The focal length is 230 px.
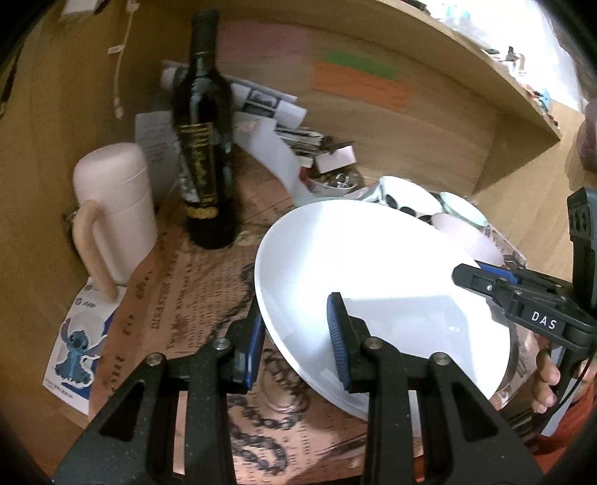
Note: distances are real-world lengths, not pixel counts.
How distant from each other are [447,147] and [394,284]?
485mm

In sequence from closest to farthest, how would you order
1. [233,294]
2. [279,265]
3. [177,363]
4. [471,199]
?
[177,363]
[279,265]
[233,294]
[471,199]

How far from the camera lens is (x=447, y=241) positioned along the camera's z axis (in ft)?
0.607

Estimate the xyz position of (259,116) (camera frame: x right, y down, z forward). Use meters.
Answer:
(-0.052, -0.172, 0.279)

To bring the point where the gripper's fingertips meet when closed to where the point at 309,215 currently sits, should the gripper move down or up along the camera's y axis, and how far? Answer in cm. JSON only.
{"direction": "up", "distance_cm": 5.5}

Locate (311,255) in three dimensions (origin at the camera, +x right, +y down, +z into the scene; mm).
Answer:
(10, 10, 161)

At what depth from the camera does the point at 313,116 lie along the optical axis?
40.3cm

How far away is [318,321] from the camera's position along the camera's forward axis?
127 mm

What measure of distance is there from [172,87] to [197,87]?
106mm

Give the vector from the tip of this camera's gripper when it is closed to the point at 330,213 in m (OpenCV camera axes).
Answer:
(0.027, -0.058, 0.056)

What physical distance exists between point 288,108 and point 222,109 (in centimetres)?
11.3

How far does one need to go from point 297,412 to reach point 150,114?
0.346 m

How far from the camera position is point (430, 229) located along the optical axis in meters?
0.195

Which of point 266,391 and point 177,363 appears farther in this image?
point 266,391

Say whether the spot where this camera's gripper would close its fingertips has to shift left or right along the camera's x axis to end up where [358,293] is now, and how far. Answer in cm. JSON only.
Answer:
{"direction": "right", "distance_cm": 4.2}

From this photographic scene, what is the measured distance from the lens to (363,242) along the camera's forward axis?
184mm

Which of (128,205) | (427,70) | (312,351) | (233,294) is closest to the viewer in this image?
(312,351)

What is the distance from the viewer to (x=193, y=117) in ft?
0.604

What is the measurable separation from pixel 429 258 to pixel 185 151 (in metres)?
0.257

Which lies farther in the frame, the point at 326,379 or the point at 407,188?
the point at 407,188

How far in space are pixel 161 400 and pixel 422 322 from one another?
0.534 ft

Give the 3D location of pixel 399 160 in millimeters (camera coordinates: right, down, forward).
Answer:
(233, -185, 469)

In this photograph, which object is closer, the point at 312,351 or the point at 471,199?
the point at 312,351

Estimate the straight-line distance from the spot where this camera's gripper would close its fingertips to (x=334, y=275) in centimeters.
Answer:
4.0

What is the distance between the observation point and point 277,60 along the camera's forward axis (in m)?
0.324

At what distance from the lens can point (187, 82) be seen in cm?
16.8

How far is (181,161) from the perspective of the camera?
211mm
